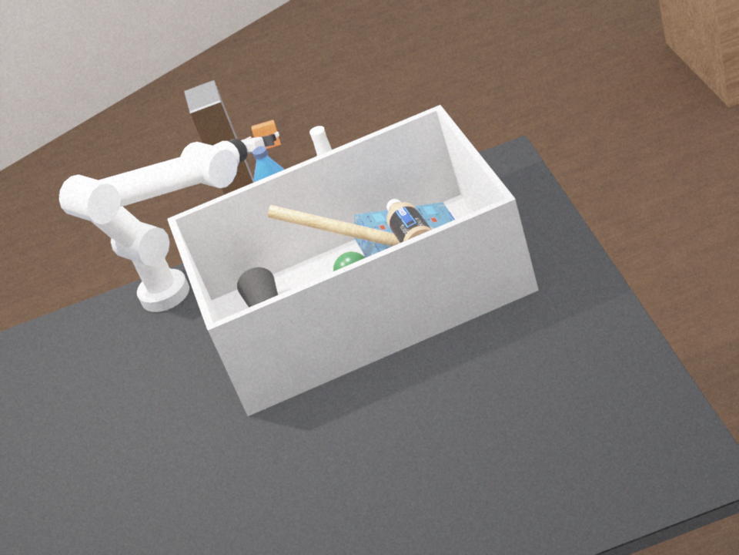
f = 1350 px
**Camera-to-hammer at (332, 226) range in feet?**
8.6

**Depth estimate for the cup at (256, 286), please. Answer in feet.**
8.8

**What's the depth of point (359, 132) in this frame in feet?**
16.4

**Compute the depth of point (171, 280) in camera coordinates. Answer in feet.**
9.3

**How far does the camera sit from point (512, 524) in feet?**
7.0

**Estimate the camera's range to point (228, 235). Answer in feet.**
9.0

